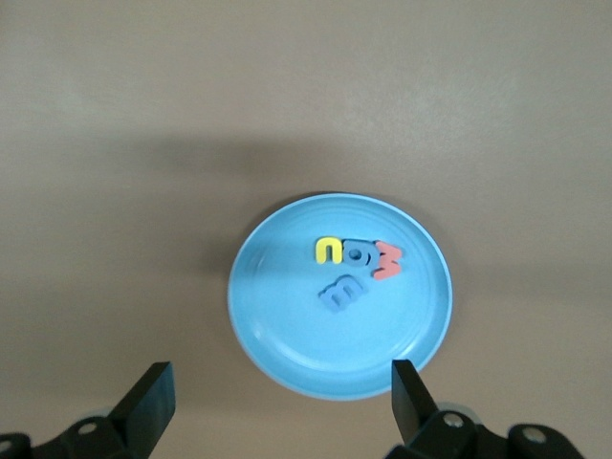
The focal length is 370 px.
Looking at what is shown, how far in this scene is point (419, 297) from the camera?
13.36 inches

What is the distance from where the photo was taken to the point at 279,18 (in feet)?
0.974

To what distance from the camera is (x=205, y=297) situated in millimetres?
362

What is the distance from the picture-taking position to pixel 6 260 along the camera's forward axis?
36.7 centimetres

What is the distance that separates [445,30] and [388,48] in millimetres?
45

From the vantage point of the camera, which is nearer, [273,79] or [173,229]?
[273,79]

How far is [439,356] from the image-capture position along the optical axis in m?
0.358

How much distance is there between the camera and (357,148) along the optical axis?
31.7cm

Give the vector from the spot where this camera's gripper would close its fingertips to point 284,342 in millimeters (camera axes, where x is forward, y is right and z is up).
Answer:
(195, -12, -49)

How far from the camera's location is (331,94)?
308mm

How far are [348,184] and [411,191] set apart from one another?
55 millimetres

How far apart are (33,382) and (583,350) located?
0.565 m

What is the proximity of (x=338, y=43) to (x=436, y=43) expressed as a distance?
0.078m

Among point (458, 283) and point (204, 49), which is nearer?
point (204, 49)

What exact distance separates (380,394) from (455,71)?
0.308 meters

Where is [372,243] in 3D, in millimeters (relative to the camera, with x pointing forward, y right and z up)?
(329, 57, -11)

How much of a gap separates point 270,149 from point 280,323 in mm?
164

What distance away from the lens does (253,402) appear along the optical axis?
1.269 feet

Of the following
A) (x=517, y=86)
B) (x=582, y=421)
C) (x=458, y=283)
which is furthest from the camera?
(x=582, y=421)

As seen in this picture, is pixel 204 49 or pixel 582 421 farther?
pixel 582 421

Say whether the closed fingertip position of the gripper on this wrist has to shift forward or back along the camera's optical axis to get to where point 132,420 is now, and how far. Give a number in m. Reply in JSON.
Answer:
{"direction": "back", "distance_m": 0.049}

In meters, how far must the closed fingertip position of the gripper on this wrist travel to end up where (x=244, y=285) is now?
0.182

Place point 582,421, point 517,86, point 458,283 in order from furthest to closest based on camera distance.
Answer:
point 582,421 > point 458,283 > point 517,86

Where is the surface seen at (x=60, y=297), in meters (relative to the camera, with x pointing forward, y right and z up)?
(0.373, -0.252, -0.068)

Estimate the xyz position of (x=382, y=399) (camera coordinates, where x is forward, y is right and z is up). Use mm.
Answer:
(375, 75, -171)

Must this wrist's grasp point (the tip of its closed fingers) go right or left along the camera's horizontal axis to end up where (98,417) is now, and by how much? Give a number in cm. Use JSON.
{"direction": "left", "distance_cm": 5.0}

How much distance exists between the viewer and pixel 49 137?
1.094 ft
